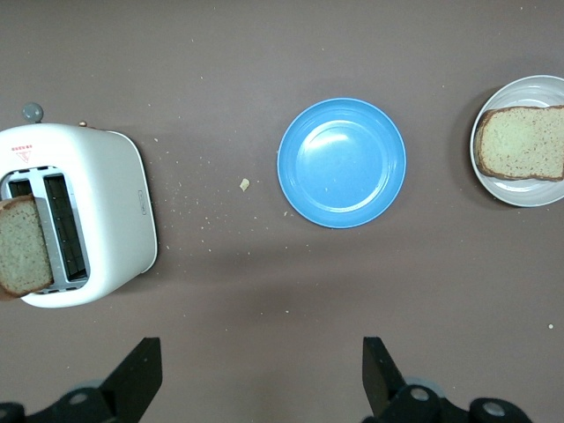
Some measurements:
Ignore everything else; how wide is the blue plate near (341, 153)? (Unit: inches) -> 7.8 in
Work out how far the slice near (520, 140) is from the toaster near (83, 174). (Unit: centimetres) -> 61.6 cm
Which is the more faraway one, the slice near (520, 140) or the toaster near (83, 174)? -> The slice
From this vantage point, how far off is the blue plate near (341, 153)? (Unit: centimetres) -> 53.9 cm
